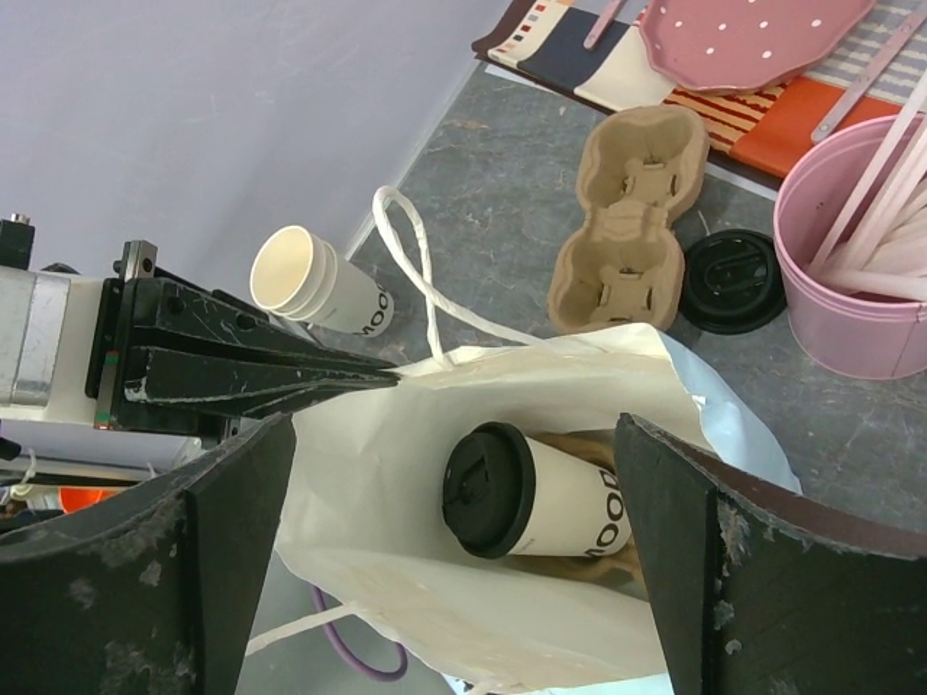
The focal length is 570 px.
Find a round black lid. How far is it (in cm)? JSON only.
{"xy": [732, 285], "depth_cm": 44.7}
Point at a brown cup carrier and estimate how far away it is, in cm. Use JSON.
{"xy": [619, 268], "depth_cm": 50.2}
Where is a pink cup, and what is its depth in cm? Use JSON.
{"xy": [874, 336], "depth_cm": 31.2}
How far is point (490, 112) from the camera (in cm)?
66.0
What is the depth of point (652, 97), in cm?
54.5
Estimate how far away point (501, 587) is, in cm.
33.0
